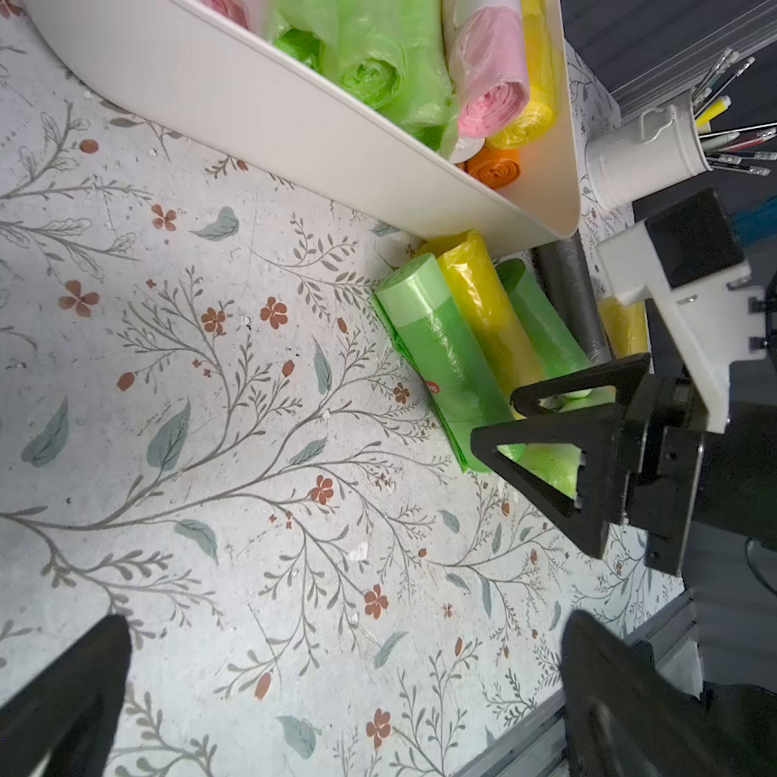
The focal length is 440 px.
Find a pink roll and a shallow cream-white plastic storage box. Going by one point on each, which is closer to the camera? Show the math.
Pink roll: at (491, 87), depth ≈ 28.3 cm
Shallow cream-white plastic storage box: at (189, 71), depth ≈ 17.0 cm
Depths: 17.0 < 28.3
Answer: shallow cream-white plastic storage box
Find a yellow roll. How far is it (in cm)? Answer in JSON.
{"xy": [478, 292], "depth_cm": 28.9}
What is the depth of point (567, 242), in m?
0.415
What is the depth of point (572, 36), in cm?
63.1
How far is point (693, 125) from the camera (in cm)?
48.5
